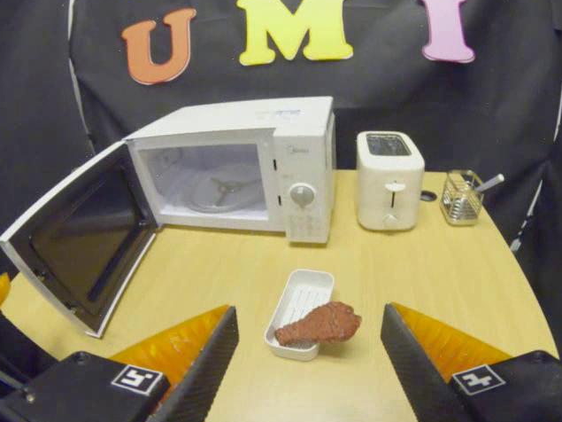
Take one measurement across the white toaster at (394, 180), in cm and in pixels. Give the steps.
Real size ≈ 12.3 cm
Edges: (357, 180), (421, 180)
Apparent size = 421 − 357 = 64 px
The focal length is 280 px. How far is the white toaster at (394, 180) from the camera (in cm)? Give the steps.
Depth = focal length × real size ÷ apparent size = 280 × 12.3 ÷ 64 = 53.8 cm
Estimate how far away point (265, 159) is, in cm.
46.9
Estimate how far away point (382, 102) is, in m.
0.798
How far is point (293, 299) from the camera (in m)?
0.409
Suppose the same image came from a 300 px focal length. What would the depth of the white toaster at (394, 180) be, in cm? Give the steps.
Depth = focal length × real size ÷ apparent size = 300 × 12.3 ÷ 64 = 57.7 cm
